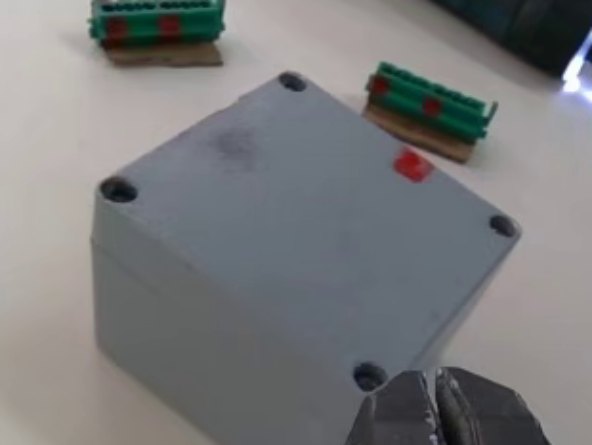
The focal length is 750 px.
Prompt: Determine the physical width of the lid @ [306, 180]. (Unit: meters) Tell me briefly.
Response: Close to 0.077 meters.

